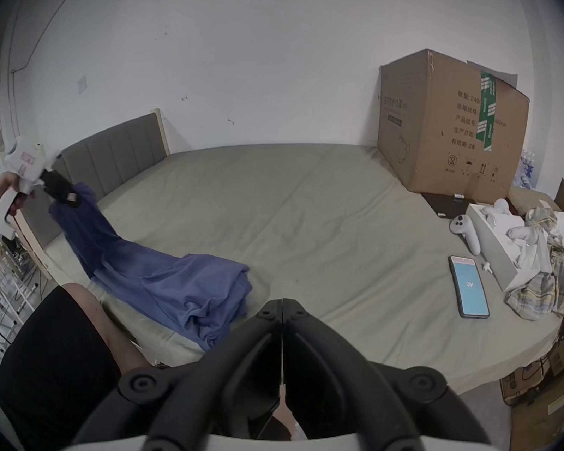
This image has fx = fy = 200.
Estimate depth: the spot at <253, 101>. -> 107.8 cm
Let me know the depth of the spot at <320, 268>. -> 39.1 cm
please estimate depth for the spot at <336, 237> -> 45.9 cm
What's the z-distance of the spot at <361, 278> from the camera? -> 36.1 cm
The spot at <297, 76> vs the spot at <427, 356>, which is nearer the lens? -> The spot at <427, 356>
please estimate depth for the spot at <300, 368> -> 7.4 cm
